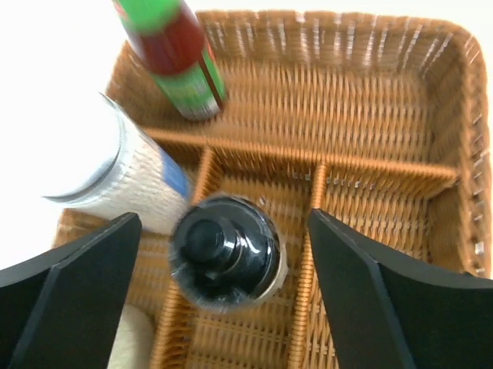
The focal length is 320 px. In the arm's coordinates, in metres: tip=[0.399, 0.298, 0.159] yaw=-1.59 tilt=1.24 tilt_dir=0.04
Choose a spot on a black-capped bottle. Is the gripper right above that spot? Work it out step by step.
Black-capped bottle: pixel (226, 251)
Where the gripper would land: (225, 219)
Offset right in the picture ~ 0.001 m
Offset up in the picture ~ -0.015 m
Picture right, in the arm's axes = (cos(yaw), sin(yaw)) = (cos(-1.59), sin(-1.59)) = (-0.019, -1.000)
Picture up, in the arm's axes = (-sin(yaw), cos(yaw)) = (1.000, -0.019)
Move = offset right * picture right + offset up * picture up = 0.001 * (-0.019, -1.000) + (-0.015) * (1.000, -0.019) = (-0.015, -0.001) m
Goal = tip + move = (0.399, 0.298) + (-0.015, -0.001) = (0.384, 0.297) m
Distance to move = sqrt((-0.015)**2 + (-0.001)**2) = 0.015 m
Lined up (within 0.02 m)? 0.015 < 0.02, so yes
